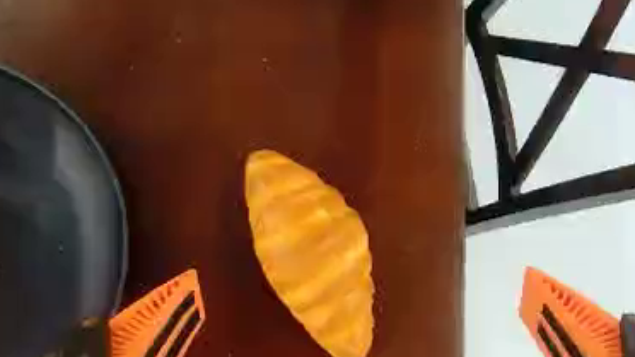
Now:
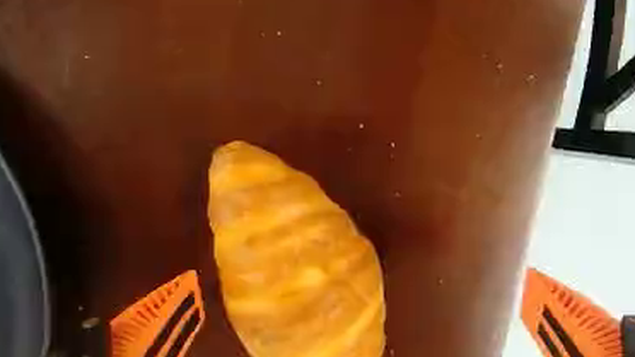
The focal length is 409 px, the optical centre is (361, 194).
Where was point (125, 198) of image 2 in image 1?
[180, 199]
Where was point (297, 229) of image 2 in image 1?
[306, 190]
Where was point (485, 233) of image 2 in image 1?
[433, 214]
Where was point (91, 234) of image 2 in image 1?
[153, 225]
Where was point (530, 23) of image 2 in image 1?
[434, 86]
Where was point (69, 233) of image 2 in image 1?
[136, 225]
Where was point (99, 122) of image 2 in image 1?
[167, 149]
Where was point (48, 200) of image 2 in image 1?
[125, 202]
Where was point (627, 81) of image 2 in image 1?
[526, 160]
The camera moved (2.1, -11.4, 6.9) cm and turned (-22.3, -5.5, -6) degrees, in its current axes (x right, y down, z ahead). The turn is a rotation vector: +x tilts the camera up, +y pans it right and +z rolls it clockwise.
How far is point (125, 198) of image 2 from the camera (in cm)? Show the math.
In image 1: (180, 199)
Lens distortion: small
Without the rotation = (180, 199) rotated by (22.3, 5.5, 6) degrees = (222, 17)
Disparity in y = 17 - 198 = -181 px
Pixels from centre = 17 - 194 = -177 px
Depth = (focal length * move down - pixels from centre * move ahead) / disparity = (409 * (-11.4) - (-177) * 6.9) / (-181) = (-4662.6 - (-1221.3)) / (-181) = -3441.3 / (-181) = 19.0 cm
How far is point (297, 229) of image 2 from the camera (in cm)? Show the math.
In image 1: (306, 190)
Lens distortion: small
Without the rotation = (306, 190) rotated by (22.3, 5.5, 6) degrees = (353, 18)
Disparity in y = 18 - 229 = -211 px
Pixels from centre = 18 - 194 = -176 px
Depth = (focal length * move down - pixels from centre * move ahead) / disparity = (409 * (-11.4) - (-176) * 6.9) / (-211) = (-4662.6 - (-1214.4)) / (-211) = -3448.2 / (-211) = 16.3 cm
